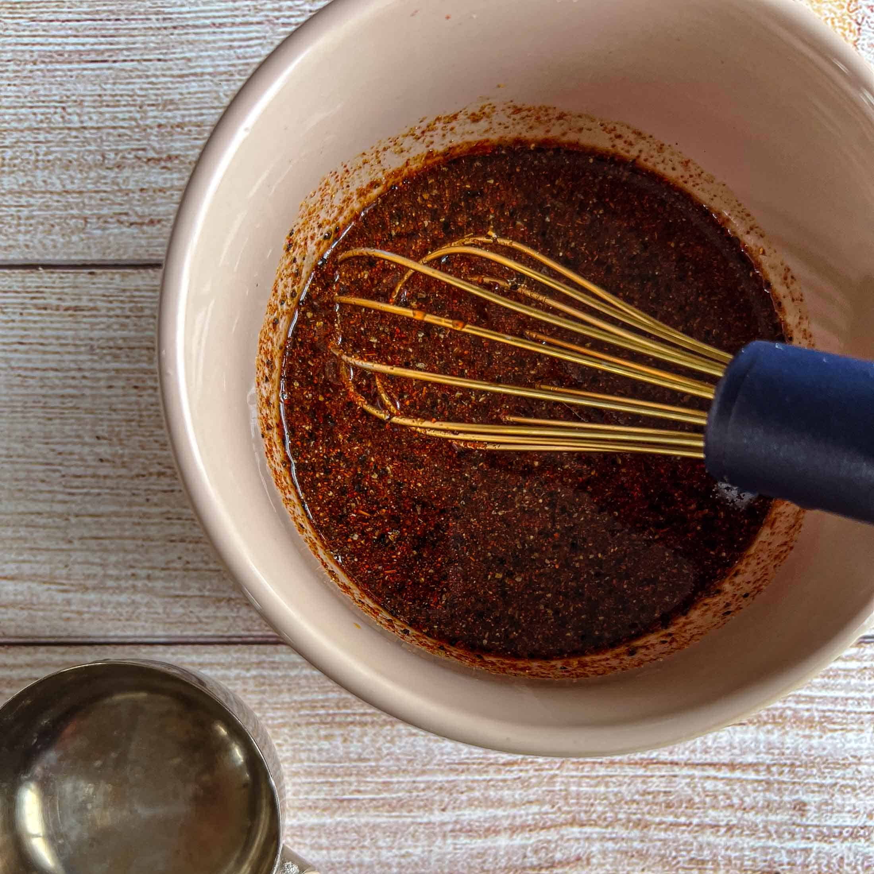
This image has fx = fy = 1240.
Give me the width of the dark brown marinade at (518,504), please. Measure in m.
Roughly 0.100 m.
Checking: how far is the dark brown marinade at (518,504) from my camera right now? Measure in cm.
Roughly 24.3 cm.
